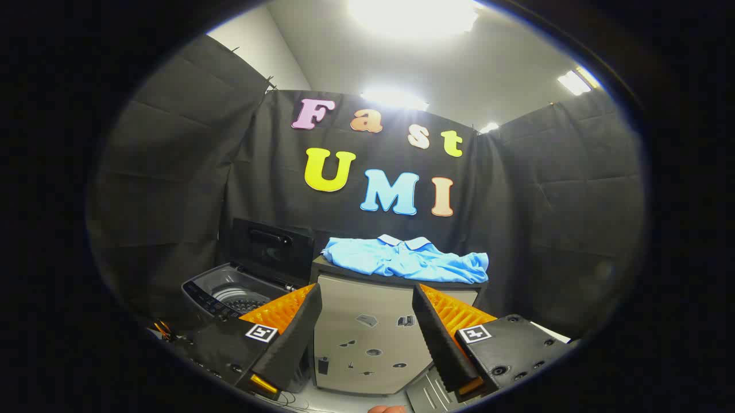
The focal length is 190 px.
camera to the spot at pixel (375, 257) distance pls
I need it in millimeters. Somewhere near 401 millimeters.
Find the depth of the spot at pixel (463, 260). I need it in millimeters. Around 386 millimeters.
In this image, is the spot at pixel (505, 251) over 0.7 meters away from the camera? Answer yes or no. yes
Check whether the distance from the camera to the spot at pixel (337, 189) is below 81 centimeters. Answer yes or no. no
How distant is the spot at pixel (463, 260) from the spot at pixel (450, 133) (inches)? Somewhere around 55.8 inches.
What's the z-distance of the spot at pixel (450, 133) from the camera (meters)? I'd estimate 1.371 meters.
